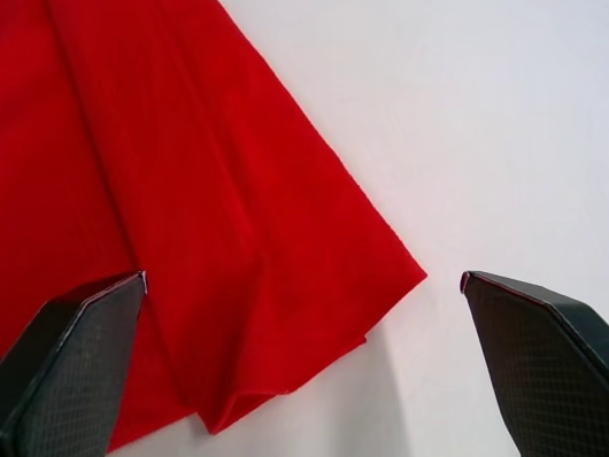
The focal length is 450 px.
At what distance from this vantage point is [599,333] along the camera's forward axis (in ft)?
0.220

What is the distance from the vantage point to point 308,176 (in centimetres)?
14.1

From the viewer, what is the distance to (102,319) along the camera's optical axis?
0.075 meters

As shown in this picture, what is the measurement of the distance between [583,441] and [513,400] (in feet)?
0.056

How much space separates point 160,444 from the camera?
0.097m

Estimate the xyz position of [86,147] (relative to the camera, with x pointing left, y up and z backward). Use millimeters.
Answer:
(68, 25, -136)

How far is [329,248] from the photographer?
0.129 metres

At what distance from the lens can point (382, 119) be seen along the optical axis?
0.156m

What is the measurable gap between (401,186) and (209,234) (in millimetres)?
62

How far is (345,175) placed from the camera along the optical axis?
142 mm

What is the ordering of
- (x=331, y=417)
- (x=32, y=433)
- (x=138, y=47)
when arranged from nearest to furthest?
(x=32, y=433), (x=331, y=417), (x=138, y=47)

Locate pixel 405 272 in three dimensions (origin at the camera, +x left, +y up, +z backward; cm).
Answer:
(-2.8, -1.2, -12.7)

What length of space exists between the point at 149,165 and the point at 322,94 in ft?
0.209

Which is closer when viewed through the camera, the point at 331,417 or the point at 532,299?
the point at 532,299

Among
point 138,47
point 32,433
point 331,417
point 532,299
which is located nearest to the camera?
point 32,433

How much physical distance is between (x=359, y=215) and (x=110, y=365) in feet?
0.269

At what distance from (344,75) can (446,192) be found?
0.056 metres

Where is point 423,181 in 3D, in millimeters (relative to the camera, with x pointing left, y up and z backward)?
(-38, 15, -146)

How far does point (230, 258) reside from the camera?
0.396ft

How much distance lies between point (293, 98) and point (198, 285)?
0.076 m

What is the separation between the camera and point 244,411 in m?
0.104
